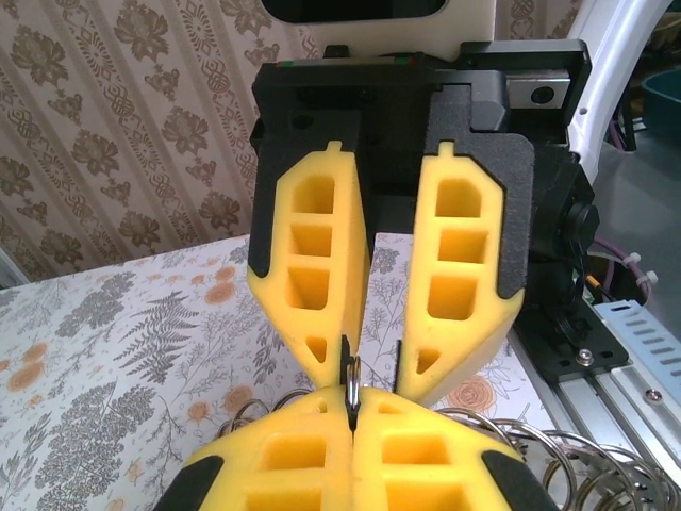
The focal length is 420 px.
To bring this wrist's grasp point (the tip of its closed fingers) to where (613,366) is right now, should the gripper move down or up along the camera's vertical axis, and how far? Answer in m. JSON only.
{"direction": "down", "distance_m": 0.056}

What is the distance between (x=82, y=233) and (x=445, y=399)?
25.19 inches

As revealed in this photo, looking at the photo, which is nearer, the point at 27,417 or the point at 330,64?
the point at 330,64

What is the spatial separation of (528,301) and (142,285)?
1.642 ft

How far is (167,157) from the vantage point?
62.0 cm

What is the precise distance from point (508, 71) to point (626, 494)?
26.1 cm

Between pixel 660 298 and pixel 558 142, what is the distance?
1.138 feet

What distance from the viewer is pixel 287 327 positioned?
3.90 inches

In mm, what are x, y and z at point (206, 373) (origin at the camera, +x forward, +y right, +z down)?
(427, -142, 121)

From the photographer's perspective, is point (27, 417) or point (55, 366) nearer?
point (27, 417)

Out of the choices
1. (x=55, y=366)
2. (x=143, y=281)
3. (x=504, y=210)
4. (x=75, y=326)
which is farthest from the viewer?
(x=143, y=281)

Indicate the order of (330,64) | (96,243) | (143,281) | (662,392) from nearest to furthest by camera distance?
(330,64) < (662,392) < (143,281) < (96,243)

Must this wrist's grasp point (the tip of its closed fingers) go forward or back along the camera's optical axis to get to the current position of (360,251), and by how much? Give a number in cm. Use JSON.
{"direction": "forward", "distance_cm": 2.6}

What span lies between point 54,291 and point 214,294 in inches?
11.32

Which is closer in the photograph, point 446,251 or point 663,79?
point 446,251

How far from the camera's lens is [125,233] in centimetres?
69.0

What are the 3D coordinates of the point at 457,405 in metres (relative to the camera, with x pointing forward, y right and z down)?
(0.341, 0.093, 0.123)

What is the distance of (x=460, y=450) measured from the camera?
6.4 cm

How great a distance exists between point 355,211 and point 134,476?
14.11 inches

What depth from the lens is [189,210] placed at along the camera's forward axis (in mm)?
674

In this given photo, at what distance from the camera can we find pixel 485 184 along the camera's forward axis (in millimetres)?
100

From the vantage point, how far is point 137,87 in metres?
0.562

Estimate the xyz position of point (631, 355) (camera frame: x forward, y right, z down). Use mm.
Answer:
(345, 242, 83)

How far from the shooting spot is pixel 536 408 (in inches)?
12.79

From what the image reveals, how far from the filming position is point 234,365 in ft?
1.404

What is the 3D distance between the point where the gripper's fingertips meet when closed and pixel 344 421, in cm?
2.0

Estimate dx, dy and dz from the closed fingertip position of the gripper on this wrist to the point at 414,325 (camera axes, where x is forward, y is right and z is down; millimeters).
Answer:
(1, 14, -19)
